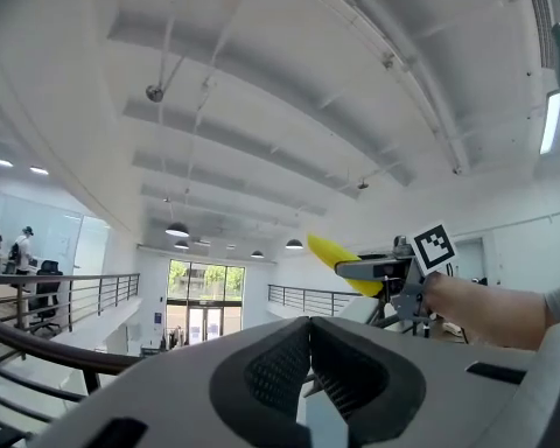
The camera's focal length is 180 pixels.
Input: The spot at pixel (226, 109) is it farther from camera than the spot at pixel (301, 298)?
Output: no
Input: Could you work out the distance between the spot at pixel (455, 196) and the spot at pixel (382, 135)? (Unit: m) Round it.
Output: 2.2 m
Input: What's the camera depth reading for the spot at pixel (249, 301)? (Unit: m) Round it.
Output: 6.9 m
Input: Distance of the spot at pixel (226, 109) relative to the spot at pixel (301, 298)? (Unit: m) Round it.
Output: 5.8 m
Input: Along the viewing direction, how far away is the spot at pixel (382, 135)? (Unit: m) Round it.
Output: 2.5 m
Input: For the spot at pixel (219, 156) and the spot at pixel (226, 265), whose distance to the camera is larger?
Output: the spot at pixel (226, 265)
Input: What's the z-distance of the spot at pixel (455, 196) from the camera? (Unit: m) Round it.
Output: 2.7 m
